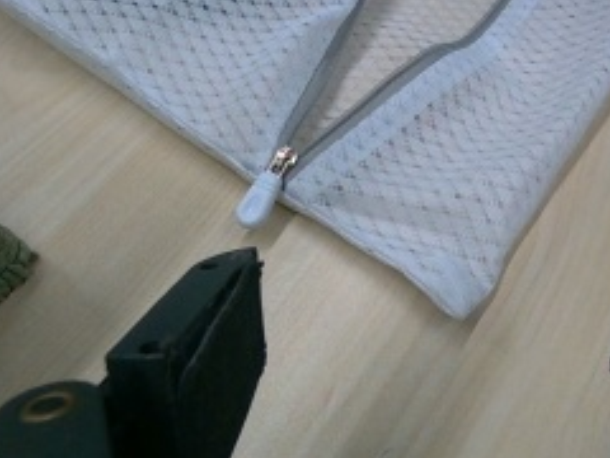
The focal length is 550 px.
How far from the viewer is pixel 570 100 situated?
0.632 feet

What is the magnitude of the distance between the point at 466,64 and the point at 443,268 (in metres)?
0.09

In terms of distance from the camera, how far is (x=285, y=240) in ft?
0.61

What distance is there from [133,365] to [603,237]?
15.9 centimetres

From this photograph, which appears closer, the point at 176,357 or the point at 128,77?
the point at 176,357

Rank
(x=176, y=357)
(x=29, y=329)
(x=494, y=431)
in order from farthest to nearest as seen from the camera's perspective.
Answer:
(x=29, y=329), (x=494, y=431), (x=176, y=357)

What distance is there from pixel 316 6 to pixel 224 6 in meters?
0.04

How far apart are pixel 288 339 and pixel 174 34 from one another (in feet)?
0.42

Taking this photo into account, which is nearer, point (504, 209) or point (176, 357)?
point (176, 357)

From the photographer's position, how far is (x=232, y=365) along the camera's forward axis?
0.280 feet

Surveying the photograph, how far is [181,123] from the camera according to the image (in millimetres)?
207

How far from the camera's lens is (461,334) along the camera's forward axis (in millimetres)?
161

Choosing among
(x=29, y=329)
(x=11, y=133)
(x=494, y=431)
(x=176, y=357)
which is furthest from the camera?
(x=11, y=133)

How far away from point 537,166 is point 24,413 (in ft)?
0.53

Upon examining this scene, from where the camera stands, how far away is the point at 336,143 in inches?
7.46

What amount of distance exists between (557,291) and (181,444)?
134 millimetres

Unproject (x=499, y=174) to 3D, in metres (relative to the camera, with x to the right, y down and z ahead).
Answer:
(0.065, -0.018, 0.178)

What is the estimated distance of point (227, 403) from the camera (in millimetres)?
83

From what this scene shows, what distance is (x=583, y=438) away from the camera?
0.14 meters

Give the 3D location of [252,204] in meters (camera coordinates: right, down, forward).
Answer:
(-0.016, -0.008, 0.184)

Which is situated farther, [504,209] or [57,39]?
[57,39]

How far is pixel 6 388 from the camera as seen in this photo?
171mm

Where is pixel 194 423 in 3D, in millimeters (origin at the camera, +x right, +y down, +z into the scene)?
(-14, 25, 72)
